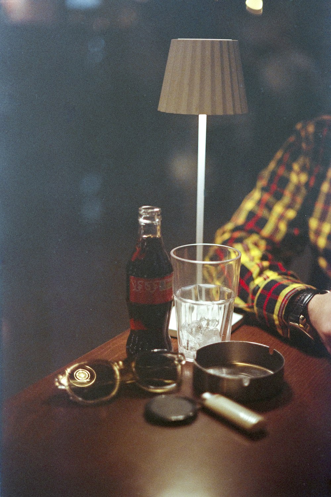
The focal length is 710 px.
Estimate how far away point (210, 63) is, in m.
0.944
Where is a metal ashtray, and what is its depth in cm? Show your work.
Position in the image: (238, 370)
Endpoints: (193, 368), (283, 373)
Size in the image = sqrt((283 - 193)^2 + (373 - 368)^2) = 90 px
Actual size ≈ 10.2 cm
Depth = focal length * actual size / size in the image = 710 * 10.2 / 90 = 80.5 cm
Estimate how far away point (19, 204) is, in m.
1.040
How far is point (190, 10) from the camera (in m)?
1.282
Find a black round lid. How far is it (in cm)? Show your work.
Position in the image: (170, 410)
Endpoints: (145, 410), (197, 410)
Size in the image = 197 - 145 = 52 px
Actual size ≈ 5.5 cm
Depth = focal length * actual size / size in the image = 710 * 5.5 / 52 = 75.1 cm
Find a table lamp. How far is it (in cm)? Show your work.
Position in the image: (202, 94)
Endpoints: (198, 243), (204, 40)
Size in the image = sqrt((204 - 198)^2 + (243 - 40)^2) = 203 px
Actual size ≈ 27.5 cm
Depth = focal length * actual size / size in the image = 710 * 27.5 / 203 = 96.2 cm
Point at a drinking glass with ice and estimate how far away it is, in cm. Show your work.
Position in the image: (203, 294)
Endpoints: (192, 359), (208, 243)
Size in the image = sqrt((208 - 192)^2 + (359 - 243)^2) = 117 px
Actual size ≈ 14.6 cm
Depth = focal length * actual size / size in the image = 710 * 14.6 / 117 = 88.6 cm
